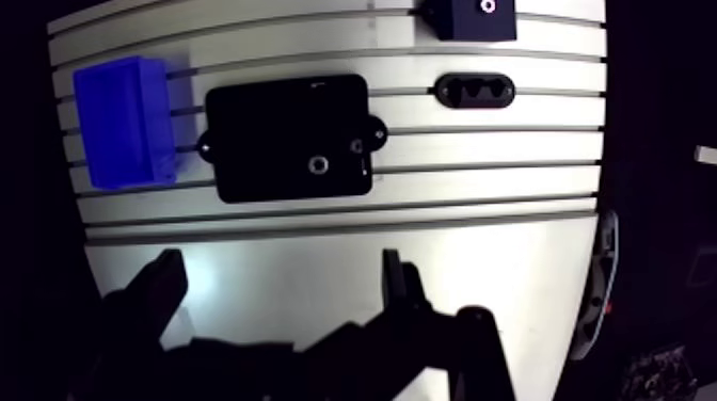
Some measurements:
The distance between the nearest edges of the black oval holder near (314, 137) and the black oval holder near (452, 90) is 3 inches.
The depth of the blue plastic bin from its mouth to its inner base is 3 inches.
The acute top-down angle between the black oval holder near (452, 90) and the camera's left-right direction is 3 deg.
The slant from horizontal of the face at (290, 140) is 1 deg.
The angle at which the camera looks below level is 72 deg.
